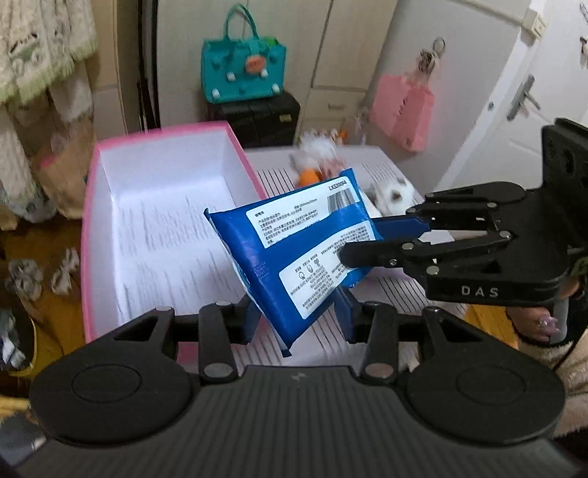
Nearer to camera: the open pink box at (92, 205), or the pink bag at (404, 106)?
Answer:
the open pink box
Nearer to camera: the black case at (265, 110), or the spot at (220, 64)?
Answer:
the spot at (220, 64)
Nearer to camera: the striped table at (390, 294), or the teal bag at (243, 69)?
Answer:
the striped table
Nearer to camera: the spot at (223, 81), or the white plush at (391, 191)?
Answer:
the white plush at (391, 191)
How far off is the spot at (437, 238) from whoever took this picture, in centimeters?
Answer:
47.8 centimeters
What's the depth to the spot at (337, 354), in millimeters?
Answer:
307 millimeters
